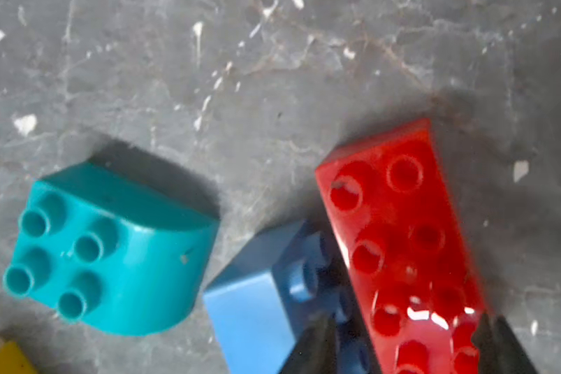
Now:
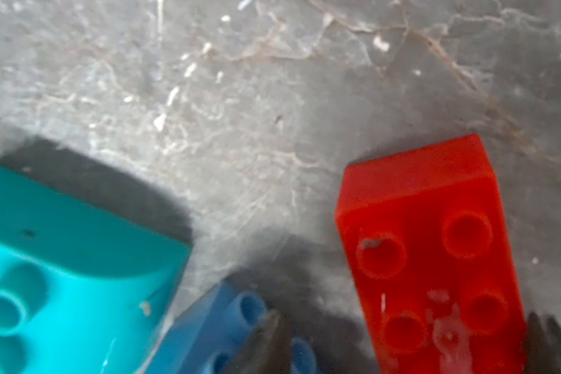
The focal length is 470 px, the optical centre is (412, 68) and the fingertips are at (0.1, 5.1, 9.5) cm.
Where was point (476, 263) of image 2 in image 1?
[417, 200]
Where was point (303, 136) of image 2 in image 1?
[298, 127]
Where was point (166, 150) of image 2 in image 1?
[202, 144]
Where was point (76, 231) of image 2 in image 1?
[140, 200]
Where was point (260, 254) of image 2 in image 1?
[270, 224]
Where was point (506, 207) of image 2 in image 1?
[453, 172]
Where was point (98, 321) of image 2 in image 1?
[152, 265]
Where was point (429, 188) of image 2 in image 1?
[380, 147]
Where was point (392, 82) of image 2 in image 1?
[359, 81]
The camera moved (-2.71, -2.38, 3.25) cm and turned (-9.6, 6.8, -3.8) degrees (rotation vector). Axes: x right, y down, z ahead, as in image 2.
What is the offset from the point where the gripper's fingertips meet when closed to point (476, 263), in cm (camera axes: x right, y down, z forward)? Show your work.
Same point in image 1: (417, 200)
Lens distortion: small
Corrected for the turn = (417, 200) rotated by (9.6, -6.8, 3.8) degrees = (356, 117)
Parallax in y = 117 - 263 = -146 px
Pixels from centre = 117 - 68 = 49 px
Depth = (focal length · move down - pixels from centre · move ahead) / parallax = (470 · (-2.38) - 49 · 3.25) / (-146) = (-1118.6 - 159.25) / (-146) = -1277.85 / (-146) = 8.8 cm
Right of the camera ≈ 1.2 cm
Down from the camera ≈ 3.4 cm
From the fingertips = (right, down, depth) - fingertips = (1.2, 3.4, 8.8) - (0.1, 5.1, 9.5) = (1.1, -1.7, -0.7) cm
Between the fingers? no
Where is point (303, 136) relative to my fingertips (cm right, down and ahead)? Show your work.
Same point in image 1: (298, 127)
Lens distortion: small
Corrected for the turn = (298, 127) rotated by (9.6, -6.8, 3.8) degrees = (236, 39)
Parallax in y = 39 - 136 = -97 px
Pixels from centre = 39 - 68 = -29 px
Depth = (focal length · move down - pixels from centre · move ahead) / parallax = (470 · (-2.38) - (-29) · 3.25) / (-97) = (-1118.6 - (-94.25)) / (-97) = -1024.35 / (-97) = 10.6 cm
Right of the camera = (x - centre x) · depth / focal length = (303 - 412) · 10.6 / 470 = -2.5 cm
Down from the camera = (y - centre y) · depth / focal length = (136 - 68) · 10.6 / 470 = 1.5 cm
From the fingertips = (right, down, depth) - fingertips = (-2.5, 1.5, 10.6) - (0.1, 5.1, 9.5) = (-2.6, -3.6, 1.1) cm
Between the fingers? no
